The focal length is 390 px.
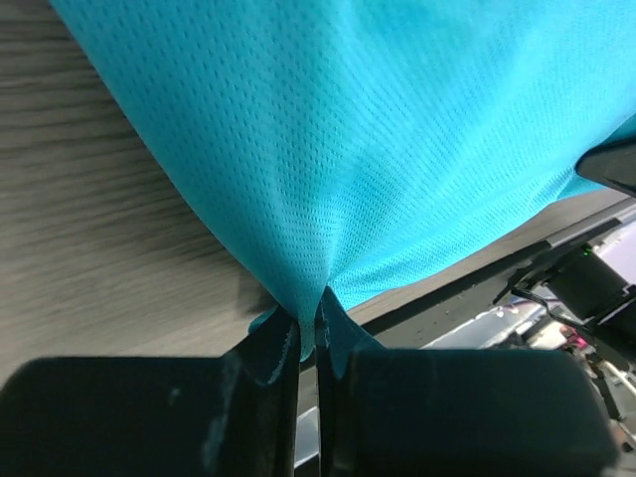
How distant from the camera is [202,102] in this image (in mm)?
71

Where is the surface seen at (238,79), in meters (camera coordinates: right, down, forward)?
(-0.015, -0.030, 0.072)

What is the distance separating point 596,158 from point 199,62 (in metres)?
0.21

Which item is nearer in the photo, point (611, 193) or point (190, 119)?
point (190, 119)

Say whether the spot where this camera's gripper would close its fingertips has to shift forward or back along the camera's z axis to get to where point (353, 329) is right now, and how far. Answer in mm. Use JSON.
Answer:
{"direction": "back", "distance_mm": 50}

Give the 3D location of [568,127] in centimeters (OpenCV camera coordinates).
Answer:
(10.7, -4.9, 16.6)

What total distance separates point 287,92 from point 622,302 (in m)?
0.44

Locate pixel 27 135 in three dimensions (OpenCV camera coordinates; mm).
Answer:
(-47, -17, 62)

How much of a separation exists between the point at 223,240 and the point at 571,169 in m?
0.20

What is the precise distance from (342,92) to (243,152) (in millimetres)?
26

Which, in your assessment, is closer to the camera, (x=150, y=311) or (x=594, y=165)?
(x=150, y=311)

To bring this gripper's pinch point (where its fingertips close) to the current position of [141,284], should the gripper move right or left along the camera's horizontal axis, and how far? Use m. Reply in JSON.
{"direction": "left", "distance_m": 0.045}

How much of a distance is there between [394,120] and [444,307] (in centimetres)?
26.6

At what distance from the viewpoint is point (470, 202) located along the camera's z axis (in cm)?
17.0

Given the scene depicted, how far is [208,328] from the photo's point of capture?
0.475 feet

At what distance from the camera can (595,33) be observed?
12.5 centimetres

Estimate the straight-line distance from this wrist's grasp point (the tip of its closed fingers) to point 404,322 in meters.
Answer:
0.18

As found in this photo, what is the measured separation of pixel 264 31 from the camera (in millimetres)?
68

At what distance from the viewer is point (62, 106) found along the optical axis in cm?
6.2

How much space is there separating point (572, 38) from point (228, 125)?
0.371 ft

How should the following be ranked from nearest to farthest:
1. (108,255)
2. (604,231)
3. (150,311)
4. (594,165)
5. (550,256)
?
1. (108,255)
2. (150,311)
3. (594,165)
4. (550,256)
5. (604,231)

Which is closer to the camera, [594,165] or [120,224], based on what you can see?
[120,224]

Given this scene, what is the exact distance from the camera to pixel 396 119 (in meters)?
0.10

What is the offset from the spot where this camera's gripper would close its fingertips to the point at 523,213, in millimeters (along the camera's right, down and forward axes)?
(115, -33, 62)

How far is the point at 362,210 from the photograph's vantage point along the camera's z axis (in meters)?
0.13

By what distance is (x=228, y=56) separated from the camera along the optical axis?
6.7cm

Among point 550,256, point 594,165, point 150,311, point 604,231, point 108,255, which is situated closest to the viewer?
point 108,255
